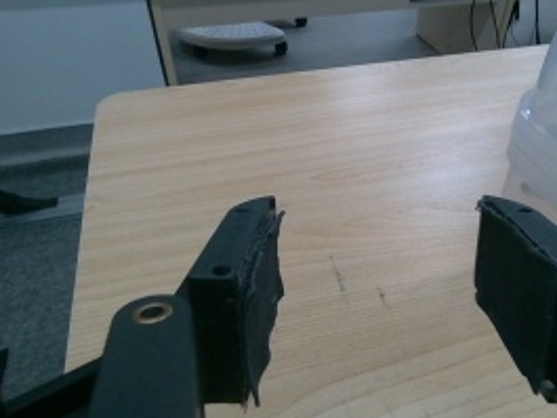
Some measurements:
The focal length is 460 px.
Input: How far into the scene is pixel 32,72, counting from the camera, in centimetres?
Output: Roughly 132.0 centimetres.
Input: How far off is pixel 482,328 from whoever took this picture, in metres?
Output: Roughly 0.240 metres.
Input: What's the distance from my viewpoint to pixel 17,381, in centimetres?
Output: Roughly 89.8 centimetres.
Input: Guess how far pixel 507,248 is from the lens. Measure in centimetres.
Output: Roughly 8.4 centimetres.
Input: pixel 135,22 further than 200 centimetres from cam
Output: No.
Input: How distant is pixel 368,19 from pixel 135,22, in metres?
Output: Roughly 1.339 metres.
